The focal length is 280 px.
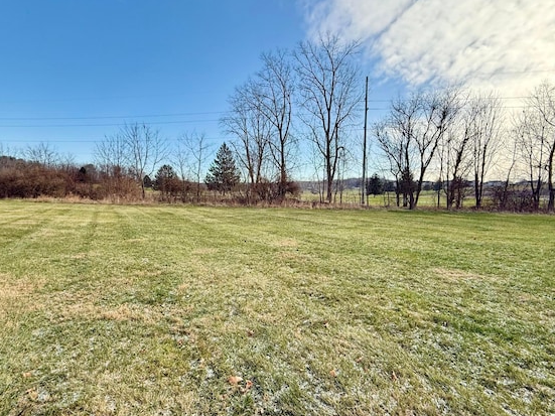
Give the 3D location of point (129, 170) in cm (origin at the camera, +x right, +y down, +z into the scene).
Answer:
(-1372, -342, 2610)

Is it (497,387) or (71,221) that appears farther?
(71,221)

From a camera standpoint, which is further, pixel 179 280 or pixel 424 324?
pixel 179 280

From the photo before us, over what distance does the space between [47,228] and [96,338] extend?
7619mm

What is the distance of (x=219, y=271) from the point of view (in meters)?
4.20

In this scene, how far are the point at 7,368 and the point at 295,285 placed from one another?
2.70 m

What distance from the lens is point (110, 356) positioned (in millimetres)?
2045

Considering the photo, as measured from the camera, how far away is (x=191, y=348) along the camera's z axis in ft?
7.19

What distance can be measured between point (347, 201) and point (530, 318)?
19.0 m

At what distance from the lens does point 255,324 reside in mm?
2587

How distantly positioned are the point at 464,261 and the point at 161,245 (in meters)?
5.79

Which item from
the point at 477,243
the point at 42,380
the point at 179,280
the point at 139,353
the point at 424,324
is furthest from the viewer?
the point at 477,243

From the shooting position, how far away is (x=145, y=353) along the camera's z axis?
6.88 ft

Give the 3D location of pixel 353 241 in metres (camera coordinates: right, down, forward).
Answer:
(1.79, 0.80, 6.82)

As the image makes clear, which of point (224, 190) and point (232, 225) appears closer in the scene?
point (232, 225)

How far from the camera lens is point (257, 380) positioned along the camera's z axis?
6.03 ft

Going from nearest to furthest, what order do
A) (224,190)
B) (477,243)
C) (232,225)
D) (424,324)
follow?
(424,324) → (477,243) → (232,225) → (224,190)

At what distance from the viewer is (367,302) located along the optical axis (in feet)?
10.2

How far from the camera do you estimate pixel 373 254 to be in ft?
17.9

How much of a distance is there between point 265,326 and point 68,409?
145cm

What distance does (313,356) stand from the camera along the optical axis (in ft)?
6.93

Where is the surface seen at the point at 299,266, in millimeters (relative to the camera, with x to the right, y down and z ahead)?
(348, 935, 4538)

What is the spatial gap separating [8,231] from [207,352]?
8.06 m
